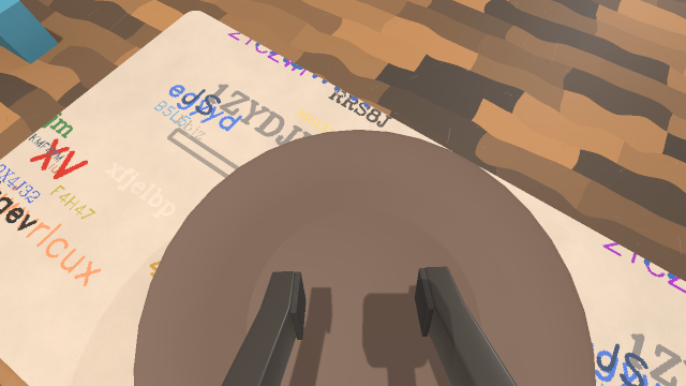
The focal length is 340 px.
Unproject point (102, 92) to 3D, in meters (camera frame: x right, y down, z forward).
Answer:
(-0.185, -0.077, 0.260)

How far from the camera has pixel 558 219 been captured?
0.764ft

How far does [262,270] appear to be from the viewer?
0.21m

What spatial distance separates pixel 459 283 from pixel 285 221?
11.5 centimetres

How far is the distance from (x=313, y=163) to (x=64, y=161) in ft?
0.57

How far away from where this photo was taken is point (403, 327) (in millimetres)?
197

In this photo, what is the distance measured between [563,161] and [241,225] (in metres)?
0.23

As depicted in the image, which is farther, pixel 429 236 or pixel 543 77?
pixel 543 77

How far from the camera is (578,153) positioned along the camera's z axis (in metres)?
0.26

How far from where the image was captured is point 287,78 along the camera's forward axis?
0.894 ft

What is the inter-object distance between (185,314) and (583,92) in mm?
335

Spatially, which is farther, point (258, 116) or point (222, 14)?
point (222, 14)

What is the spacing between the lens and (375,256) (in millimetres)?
213

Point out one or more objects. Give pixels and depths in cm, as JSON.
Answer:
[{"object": "plate", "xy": [361, 268], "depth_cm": 21.0}]

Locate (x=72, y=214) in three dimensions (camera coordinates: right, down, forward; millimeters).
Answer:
(-176, 14, 220)

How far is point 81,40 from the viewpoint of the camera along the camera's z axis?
11.08 inches

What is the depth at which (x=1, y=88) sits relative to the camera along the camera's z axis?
10.19 inches

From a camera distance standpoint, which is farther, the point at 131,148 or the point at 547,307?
the point at 131,148
